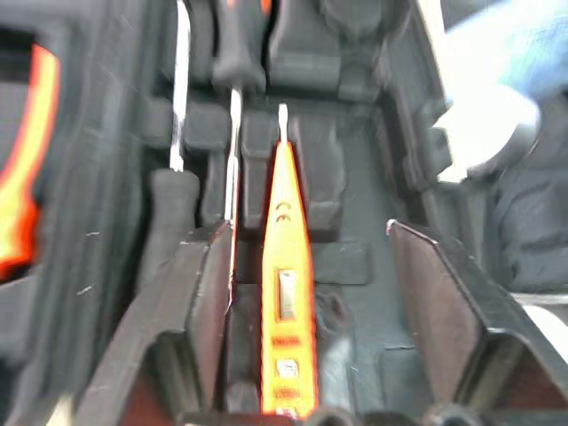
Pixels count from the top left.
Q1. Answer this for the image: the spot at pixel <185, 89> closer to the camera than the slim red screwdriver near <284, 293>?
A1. nope

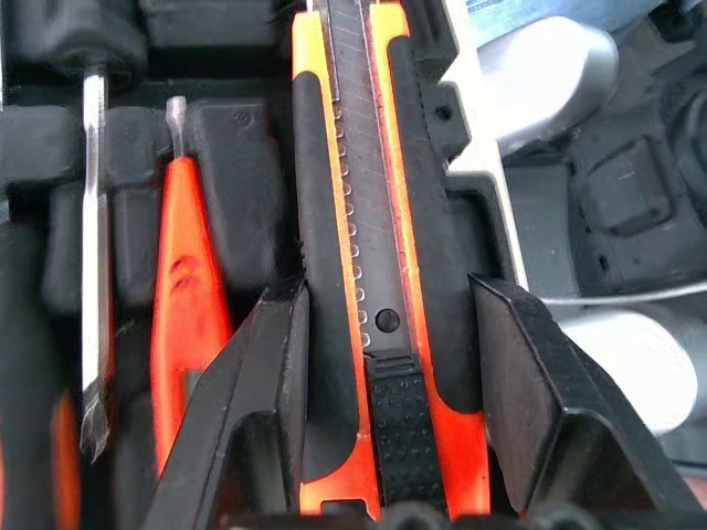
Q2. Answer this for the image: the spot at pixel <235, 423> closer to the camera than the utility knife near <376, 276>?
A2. yep

